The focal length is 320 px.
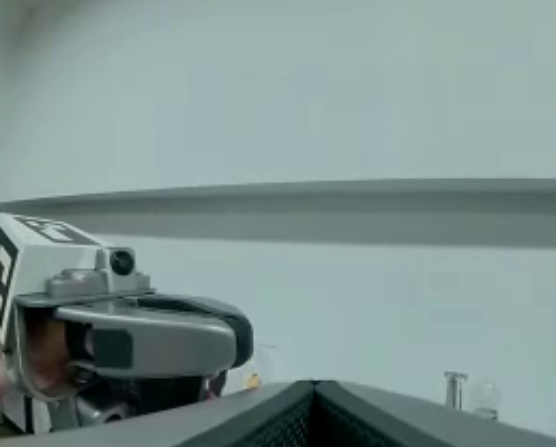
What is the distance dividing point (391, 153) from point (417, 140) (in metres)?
0.07

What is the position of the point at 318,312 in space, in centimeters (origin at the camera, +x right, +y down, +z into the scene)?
(12.1, 27.2, 95.8)

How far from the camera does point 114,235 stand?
139.9cm

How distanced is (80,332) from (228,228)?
979mm

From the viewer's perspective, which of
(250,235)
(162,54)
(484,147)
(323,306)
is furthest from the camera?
(162,54)

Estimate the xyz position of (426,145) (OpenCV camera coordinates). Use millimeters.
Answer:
(371, -202, 755)

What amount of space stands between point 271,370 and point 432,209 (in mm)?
708

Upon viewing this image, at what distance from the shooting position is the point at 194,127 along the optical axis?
3.593ft

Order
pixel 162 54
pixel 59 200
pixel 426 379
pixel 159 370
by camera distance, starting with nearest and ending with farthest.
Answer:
pixel 159 370, pixel 426 379, pixel 162 54, pixel 59 200

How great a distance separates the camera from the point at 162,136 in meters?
1.16

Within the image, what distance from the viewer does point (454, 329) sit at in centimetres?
78.2

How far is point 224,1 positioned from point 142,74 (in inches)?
17.77

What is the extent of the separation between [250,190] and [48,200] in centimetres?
120.9

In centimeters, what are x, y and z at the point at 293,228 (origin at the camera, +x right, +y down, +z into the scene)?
(4.7, 1.7, 103.7)

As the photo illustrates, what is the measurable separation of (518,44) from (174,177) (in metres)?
1.13

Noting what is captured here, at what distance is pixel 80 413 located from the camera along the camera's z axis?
16.6cm

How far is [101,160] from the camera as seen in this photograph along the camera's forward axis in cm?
129.3

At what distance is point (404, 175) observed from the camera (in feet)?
2.50

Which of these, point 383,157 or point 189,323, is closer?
point 189,323

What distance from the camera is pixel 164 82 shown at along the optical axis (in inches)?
47.77

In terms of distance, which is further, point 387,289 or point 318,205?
point 318,205

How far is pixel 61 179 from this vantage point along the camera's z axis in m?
1.42

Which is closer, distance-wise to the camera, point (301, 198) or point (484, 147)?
point (484, 147)
